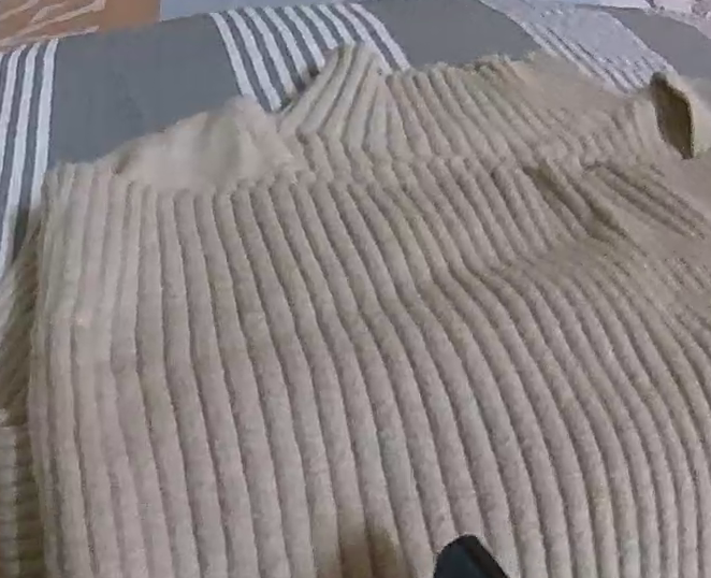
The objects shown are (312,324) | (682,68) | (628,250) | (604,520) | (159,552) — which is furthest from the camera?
(682,68)

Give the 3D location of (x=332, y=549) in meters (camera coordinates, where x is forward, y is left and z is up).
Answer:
(0.126, 0.003, -0.052)

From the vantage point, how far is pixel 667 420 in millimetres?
158

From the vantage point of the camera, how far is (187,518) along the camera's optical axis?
0.408ft

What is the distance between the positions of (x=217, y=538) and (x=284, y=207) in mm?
127

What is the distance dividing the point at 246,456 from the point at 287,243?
90 millimetres

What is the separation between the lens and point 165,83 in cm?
29.7

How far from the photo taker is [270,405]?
150mm

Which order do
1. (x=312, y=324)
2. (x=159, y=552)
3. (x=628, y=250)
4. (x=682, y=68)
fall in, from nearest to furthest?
(x=159, y=552)
(x=312, y=324)
(x=628, y=250)
(x=682, y=68)

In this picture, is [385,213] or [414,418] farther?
[385,213]

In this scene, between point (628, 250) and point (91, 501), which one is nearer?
point (91, 501)

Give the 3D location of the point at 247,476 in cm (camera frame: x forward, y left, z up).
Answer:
(13.5, 2.2, -4.0)

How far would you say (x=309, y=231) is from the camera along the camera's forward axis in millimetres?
218

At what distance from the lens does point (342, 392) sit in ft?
0.51

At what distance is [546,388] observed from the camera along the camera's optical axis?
0.16m

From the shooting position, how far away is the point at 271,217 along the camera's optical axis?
220 mm

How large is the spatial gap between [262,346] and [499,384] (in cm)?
6.2

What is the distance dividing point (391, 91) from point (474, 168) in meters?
0.06

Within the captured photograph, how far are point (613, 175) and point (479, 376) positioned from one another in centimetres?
14.4

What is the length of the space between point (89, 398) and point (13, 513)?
32 millimetres

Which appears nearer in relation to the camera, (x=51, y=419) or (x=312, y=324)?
(x=51, y=419)

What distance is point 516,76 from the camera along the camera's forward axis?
30.4cm

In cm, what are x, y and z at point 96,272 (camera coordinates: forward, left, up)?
(18.2, 7.5, 0.6)
